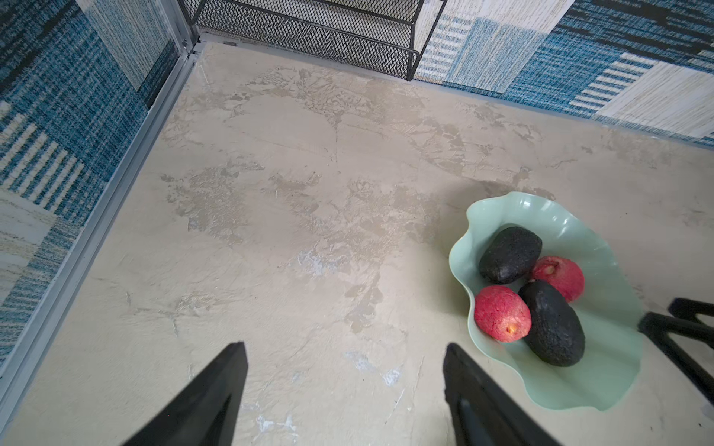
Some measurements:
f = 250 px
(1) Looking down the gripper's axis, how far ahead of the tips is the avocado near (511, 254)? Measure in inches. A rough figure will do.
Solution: 8
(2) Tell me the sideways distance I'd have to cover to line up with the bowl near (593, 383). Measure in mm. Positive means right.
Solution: 270
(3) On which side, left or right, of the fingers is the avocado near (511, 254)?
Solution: right
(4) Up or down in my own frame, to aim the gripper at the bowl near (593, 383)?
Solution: down
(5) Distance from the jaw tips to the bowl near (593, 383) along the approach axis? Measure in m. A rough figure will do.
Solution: 0.10
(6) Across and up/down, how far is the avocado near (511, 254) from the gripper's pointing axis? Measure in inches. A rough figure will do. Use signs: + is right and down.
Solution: 9, 4
